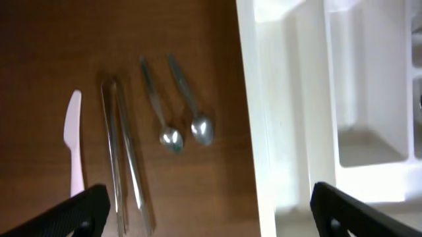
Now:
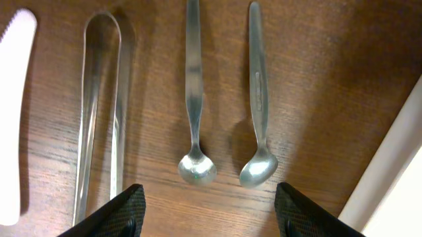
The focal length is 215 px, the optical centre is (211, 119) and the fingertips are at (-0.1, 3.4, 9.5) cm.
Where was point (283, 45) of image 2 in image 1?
[189, 65]
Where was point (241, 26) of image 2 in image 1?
[166, 64]
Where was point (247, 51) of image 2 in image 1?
[172, 74]
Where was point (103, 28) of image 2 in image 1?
[109, 87]
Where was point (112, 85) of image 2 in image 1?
[118, 111]
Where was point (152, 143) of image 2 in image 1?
[145, 136]
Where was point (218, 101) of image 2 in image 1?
[169, 101]
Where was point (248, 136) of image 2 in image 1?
[191, 113]
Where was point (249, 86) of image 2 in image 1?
[180, 88]
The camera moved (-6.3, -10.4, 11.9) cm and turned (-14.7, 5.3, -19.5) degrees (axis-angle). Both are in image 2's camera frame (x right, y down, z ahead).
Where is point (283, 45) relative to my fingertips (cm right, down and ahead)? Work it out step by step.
In image 1: (189, 65)
Lens distortion: small
Corrected for the turn = (189, 65) rotated by (14.7, -5.3, 19.5) degrees = (197, -8)
Disparity in x = 197 - 283 = -86 px
Pixels from centre = 197 - 211 = -14 px
Depth = (focal length * move right - pixels from centre * move ahead) / disparity = (215 * (-6.3) - (-14) * 11.9) / (-86) = (-1354.5 - (-166.6)) / (-86) = -1187.9 / (-86) = 13.8 cm
Right of the camera = (x - centre x) * depth / focal length = (283 - 211) * 13.8 / 215 = 4.6 cm
Down from the camera = (y - centre y) * depth / focal length = (45 - 119) * 13.8 / 215 = -4.7 cm
Offset = (right, down, depth) - fingertips = (4.6, -4.7, 13.8) - (-0.1, 3.4, 9.5) = (4.7, -8.1, 4.3) cm
Between the fingers? no
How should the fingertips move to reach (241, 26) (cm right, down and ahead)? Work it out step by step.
In image 1: (166, 64)
Lens distortion: small
Corrected for the turn = (166, 64) rotated by (14.7, -5.3, 19.5) degrees = (173, -19)
Disparity in x = 173 - 241 = -68 px
Pixels from centre = 173 - 211 = -38 px
Depth = (focal length * move right - pixels from centre * move ahead) / disparity = (215 * (-6.3) - (-38) * 11.9) / (-68) = (-1354.5 - (-452.2)) / (-68) = -902.3 / (-68) = 13.3 cm
Right of the camera = (x - centre x) * depth / focal length = (241 - 211) * 13.3 / 215 = 1.9 cm
Down from the camera = (y - centre y) * depth / focal length = (26 - 119) * 13.3 / 215 = -5.8 cm
Offset = (right, down, depth) - fingertips = (1.9, -5.8, 13.3) - (-0.1, 3.4, 9.5) = (2.0, -9.2, 3.8) cm
Between the fingers? no
